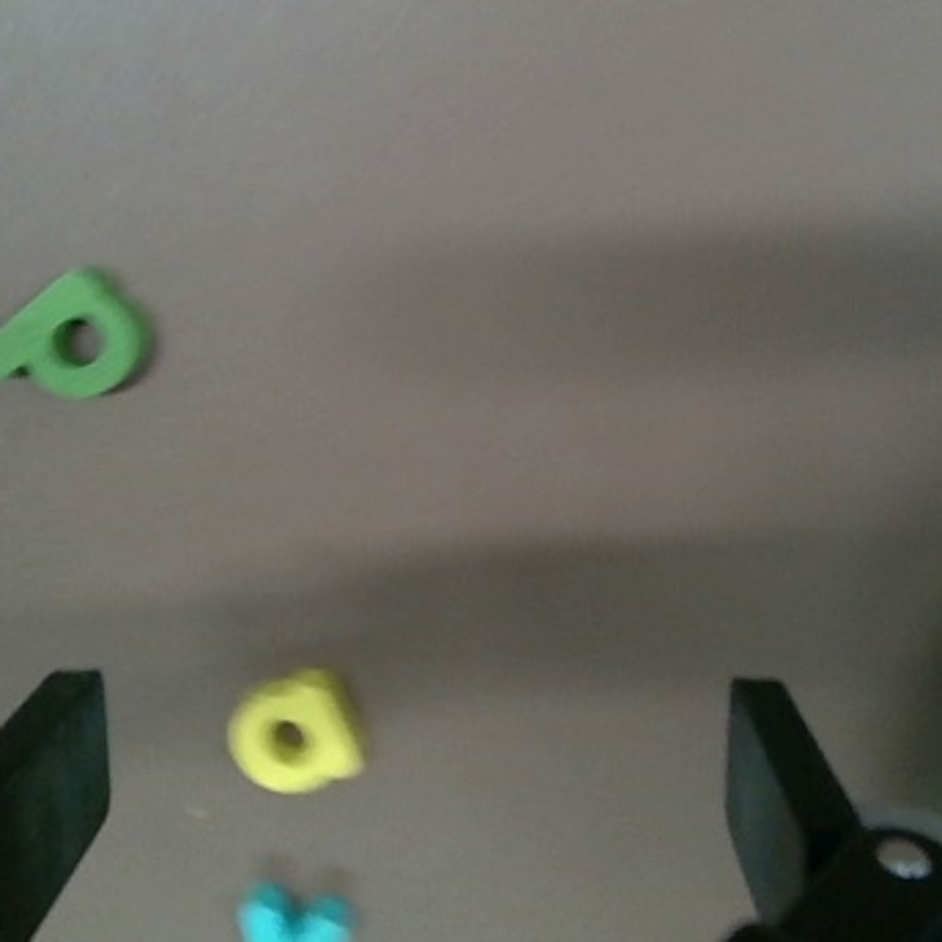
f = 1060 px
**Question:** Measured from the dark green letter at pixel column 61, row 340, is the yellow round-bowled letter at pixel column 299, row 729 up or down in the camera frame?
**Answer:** down

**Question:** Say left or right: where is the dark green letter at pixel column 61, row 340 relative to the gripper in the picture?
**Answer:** left

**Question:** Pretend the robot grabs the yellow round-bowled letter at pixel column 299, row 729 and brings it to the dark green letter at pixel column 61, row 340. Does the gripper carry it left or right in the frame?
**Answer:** left

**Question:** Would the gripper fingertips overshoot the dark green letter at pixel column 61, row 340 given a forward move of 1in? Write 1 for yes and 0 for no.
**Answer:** 0

